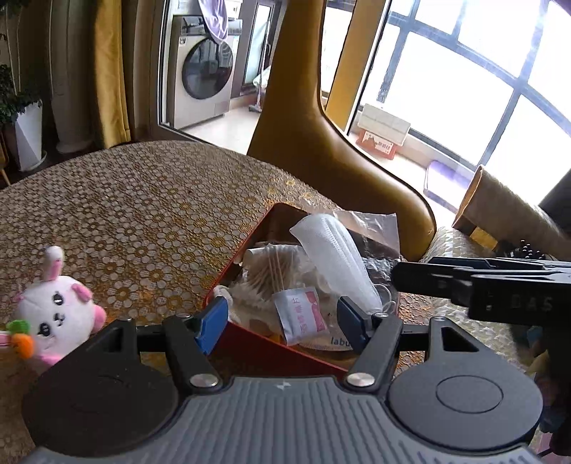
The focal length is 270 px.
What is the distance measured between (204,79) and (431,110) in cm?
186.4

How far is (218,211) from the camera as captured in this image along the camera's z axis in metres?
0.404

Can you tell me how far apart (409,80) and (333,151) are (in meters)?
1.828

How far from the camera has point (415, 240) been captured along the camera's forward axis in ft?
2.190

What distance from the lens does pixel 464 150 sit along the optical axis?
1908 mm

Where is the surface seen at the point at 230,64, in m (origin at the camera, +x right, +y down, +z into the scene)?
(-0.397, -1.308, 1.677)

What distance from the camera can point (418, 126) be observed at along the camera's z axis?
202.0 centimetres

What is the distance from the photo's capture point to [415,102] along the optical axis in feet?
6.253

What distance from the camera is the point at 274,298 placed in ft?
0.760

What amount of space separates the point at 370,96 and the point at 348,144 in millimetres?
1763

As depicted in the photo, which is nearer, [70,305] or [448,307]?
[70,305]

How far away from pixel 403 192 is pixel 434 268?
61.5 centimetres

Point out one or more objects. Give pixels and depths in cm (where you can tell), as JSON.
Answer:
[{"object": "white face mask", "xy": [338, 257], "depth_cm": 26.5}, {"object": "tan leather chair", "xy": [321, 149], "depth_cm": 70.3}, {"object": "small pink-and-white packet", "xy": [301, 316], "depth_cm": 23.0}, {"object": "white plush bunny", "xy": [56, 307]}, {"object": "red box", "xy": [249, 351], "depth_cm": 23.6}, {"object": "round table", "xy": [143, 214], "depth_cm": 36.8}]

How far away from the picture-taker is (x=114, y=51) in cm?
94.2

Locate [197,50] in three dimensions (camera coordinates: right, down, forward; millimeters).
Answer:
(-550, -1207, 1351)

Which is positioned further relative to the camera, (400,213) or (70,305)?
(400,213)

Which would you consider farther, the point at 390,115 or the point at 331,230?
the point at 390,115

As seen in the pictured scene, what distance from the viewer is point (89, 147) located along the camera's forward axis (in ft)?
4.190
